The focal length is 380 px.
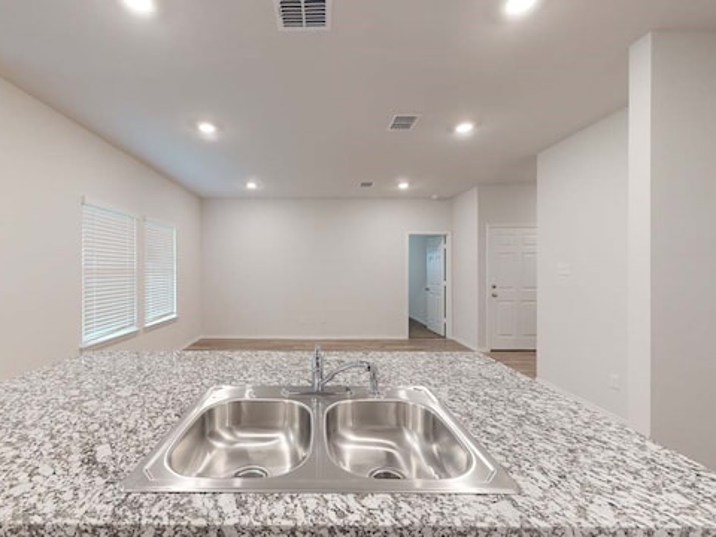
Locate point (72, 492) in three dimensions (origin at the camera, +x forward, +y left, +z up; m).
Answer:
(0.61, 0.50, -0.39)

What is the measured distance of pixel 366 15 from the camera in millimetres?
1921

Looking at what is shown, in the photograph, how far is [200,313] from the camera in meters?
6.20

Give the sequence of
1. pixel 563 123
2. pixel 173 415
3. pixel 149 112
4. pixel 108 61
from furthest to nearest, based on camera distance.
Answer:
pixel 563 123 > pixel 149 112 > pixel 108 61 > pixel 173 415

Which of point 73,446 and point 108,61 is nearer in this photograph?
point 73,446

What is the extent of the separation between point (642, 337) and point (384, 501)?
2231 millimetres

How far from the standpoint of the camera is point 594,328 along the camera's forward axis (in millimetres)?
3648

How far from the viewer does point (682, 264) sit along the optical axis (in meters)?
2.25

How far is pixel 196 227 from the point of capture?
19.8 feet

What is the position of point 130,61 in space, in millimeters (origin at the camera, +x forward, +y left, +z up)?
(2165, 1394, 1263)

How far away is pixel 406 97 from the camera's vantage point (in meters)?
2.81

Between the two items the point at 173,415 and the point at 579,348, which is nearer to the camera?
the point at 173,415

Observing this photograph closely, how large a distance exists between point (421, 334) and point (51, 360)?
5683 millimetres

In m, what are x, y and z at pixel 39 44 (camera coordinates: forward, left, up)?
(1.94, 1.80, 1.27)

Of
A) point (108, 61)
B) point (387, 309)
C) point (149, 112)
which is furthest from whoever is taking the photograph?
point (387, 309)

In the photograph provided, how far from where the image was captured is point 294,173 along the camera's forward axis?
4.81 metres

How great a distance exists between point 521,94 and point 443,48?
37.5 inches

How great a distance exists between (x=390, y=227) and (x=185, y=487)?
6.09 meters

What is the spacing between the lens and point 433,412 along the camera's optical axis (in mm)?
1107

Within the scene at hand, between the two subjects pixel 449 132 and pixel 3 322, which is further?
pixel 449 132

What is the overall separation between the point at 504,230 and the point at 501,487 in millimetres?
5556

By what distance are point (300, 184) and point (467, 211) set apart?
2.65m

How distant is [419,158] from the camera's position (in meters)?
4.35
